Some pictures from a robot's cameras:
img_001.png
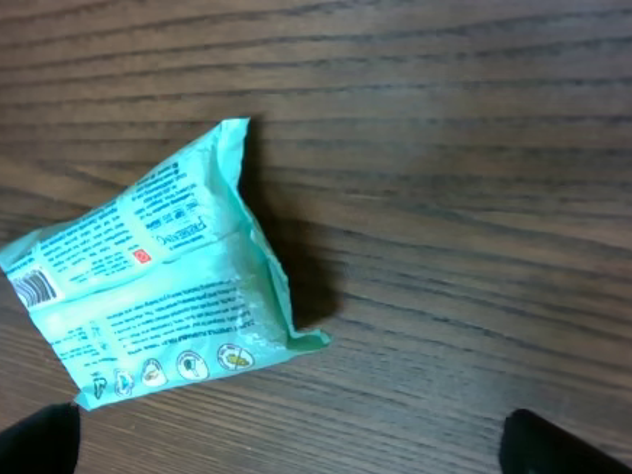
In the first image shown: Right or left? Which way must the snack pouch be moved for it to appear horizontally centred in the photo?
Right.
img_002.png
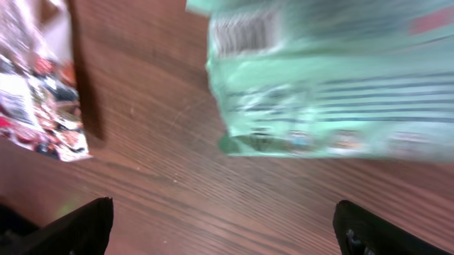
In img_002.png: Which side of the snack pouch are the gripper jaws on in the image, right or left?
Left.
